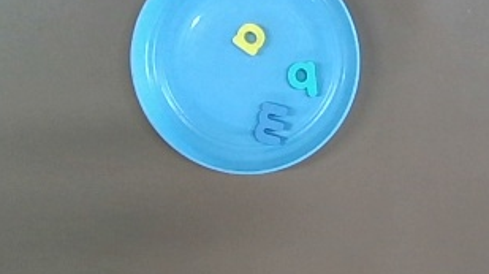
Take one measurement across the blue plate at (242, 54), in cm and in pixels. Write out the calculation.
True size ~ 19.8 cm
Opposite edges: (130, 60), (360, 60)
Size in pixels = 360 - 130 = 230 px
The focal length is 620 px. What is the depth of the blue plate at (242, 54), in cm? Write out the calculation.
Depth = focal length * true size / size in pixels = 620 * 19.8 / 230 = 53.4 cm
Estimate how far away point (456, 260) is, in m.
0.58
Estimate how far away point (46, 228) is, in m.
0.57
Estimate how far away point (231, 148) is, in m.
0.55
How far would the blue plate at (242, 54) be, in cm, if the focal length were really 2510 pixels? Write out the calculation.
Depth = focal length * true size / size in pixels = 2510 * 19.8 / 230 = 216.1 cm
